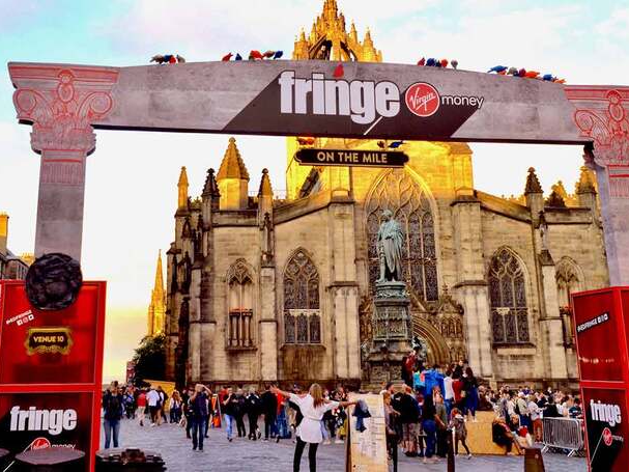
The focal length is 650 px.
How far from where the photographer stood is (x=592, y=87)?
10.4 metres

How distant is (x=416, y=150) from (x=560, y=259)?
9.27 metres

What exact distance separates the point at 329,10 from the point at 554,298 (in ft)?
107

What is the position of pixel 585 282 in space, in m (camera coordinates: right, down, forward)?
(13.88, 2.38, 32.93)

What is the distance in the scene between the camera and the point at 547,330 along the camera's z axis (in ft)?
104

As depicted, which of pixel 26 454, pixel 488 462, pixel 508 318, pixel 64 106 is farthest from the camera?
pixel 508 318

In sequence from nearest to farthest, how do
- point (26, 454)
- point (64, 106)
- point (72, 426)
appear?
point (26, 454), point (72, 426), point (64, 106)

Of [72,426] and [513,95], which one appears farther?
[513,95]

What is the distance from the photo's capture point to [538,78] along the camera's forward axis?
412 inches

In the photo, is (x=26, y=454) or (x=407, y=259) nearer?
(x=26, y=454)

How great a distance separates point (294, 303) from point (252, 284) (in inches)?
88.7

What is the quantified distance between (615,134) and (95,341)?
27.6 feet

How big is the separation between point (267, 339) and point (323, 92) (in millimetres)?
21468

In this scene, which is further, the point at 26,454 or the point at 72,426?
the point at 72,426

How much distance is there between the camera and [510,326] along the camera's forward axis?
106 feet

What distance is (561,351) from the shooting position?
31.4m

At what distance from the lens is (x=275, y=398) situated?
59.7ft

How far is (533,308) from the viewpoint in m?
32.3

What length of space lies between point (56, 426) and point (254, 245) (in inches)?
953

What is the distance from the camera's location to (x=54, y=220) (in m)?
9.05

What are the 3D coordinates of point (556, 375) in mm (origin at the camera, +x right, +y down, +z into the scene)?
(11720, 6712, 31151)

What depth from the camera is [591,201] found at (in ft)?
112

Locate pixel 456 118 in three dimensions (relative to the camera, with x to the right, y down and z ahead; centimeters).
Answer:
(224, -185, 1019)
